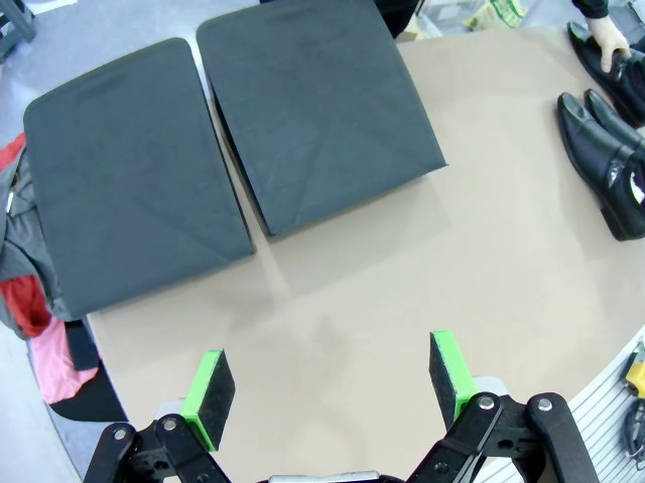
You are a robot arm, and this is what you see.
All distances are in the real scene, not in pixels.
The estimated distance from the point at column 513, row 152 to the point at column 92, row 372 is 101.5 cm.
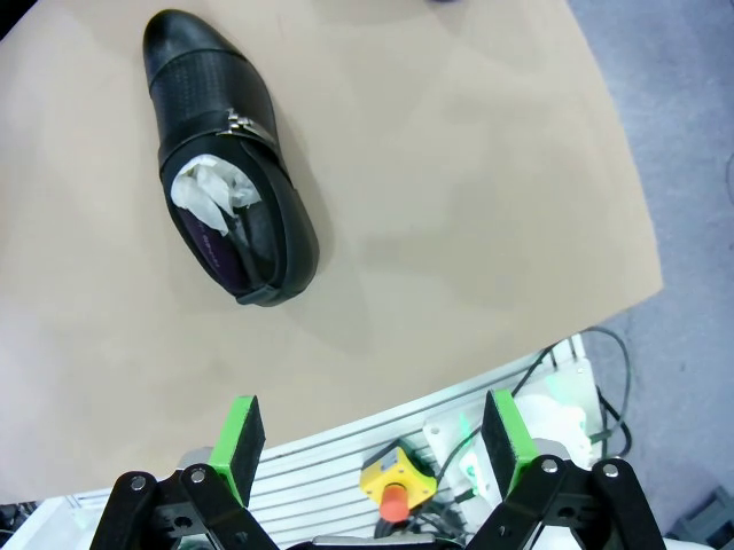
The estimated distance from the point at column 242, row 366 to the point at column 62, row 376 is 25.8 cm.
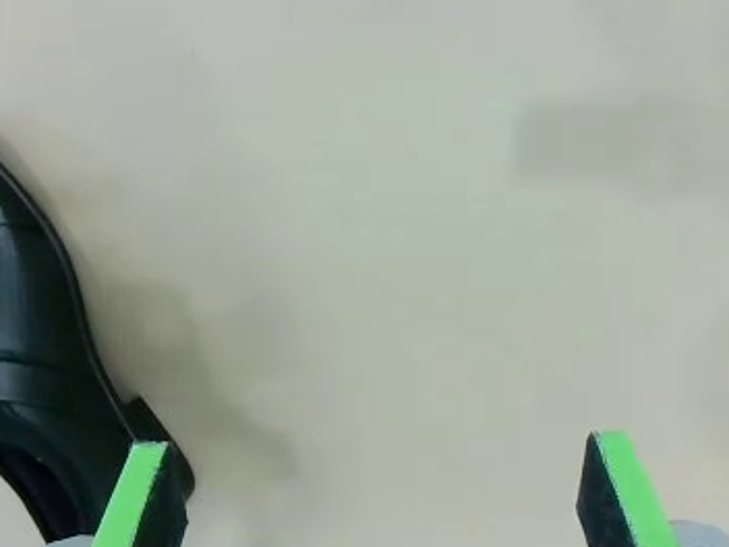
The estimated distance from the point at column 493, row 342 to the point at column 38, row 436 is 23.7 cm.
